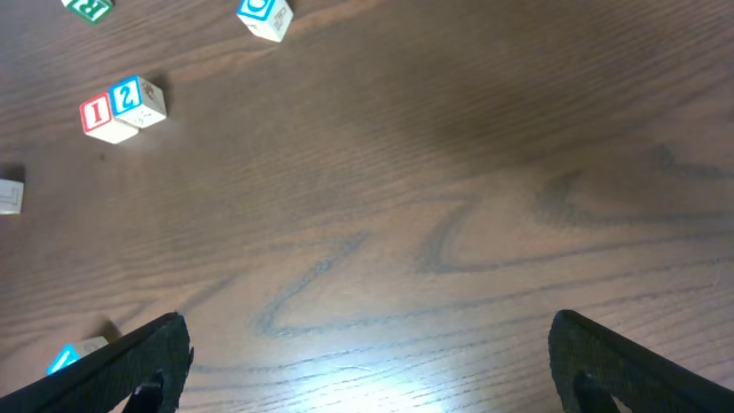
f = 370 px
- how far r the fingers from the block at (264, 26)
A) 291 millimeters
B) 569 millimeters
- A) 291 millimeters
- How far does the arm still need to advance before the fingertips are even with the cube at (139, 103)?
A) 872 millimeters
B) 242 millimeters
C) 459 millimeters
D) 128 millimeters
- B) 242 millimeters
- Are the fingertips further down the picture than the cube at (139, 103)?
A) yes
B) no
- A) yes
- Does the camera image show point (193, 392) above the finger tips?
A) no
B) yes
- A) no
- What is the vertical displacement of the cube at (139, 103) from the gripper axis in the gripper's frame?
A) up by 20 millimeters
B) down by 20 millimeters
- A) up by 20 millimeters
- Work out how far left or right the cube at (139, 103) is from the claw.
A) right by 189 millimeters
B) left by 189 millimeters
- B) left by 189 millimeters
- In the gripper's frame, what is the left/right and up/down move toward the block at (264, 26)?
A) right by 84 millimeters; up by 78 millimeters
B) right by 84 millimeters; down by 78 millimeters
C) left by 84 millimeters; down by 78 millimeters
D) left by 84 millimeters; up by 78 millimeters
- D) left by 84 millimeters; up by 78 millimeters
